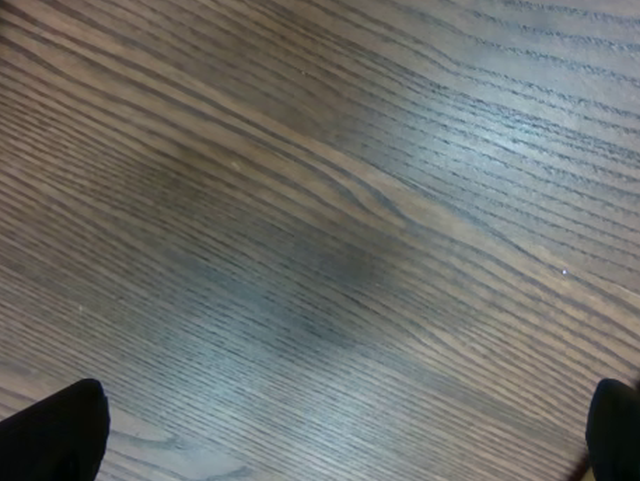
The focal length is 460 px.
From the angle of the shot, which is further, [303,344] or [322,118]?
[303,344]

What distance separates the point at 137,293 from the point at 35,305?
5.1 centimetres

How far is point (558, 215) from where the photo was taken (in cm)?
19.1

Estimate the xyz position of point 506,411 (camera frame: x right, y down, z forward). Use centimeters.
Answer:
(9.0, 8.2, 21.4)

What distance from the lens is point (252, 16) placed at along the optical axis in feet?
0.601

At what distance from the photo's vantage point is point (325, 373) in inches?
8.53

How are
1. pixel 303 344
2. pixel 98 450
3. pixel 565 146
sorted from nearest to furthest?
pixel 98 450
pixel 565 146
pixel 303 344

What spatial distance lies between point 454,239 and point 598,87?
0.084m

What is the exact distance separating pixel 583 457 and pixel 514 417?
142 mm

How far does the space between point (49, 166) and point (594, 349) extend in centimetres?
25.9

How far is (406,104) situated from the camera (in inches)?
7.32

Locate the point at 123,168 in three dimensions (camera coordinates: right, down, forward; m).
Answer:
(-0.085, -0.031, 0.201)

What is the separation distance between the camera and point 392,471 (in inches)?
8.92

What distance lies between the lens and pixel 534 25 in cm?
17.6

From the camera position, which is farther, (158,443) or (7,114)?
(158,443)

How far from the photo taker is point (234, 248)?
0.675 ft

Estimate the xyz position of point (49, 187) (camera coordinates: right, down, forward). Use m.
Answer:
(-0.119, -0.024, 0.206)

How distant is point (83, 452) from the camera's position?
0.289ft

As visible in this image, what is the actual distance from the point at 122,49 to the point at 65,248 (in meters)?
0.092

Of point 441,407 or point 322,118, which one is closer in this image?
point 322,118

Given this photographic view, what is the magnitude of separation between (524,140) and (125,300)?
0.629 feet

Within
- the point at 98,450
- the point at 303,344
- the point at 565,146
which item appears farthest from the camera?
the point at 303,344

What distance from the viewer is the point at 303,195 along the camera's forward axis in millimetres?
198
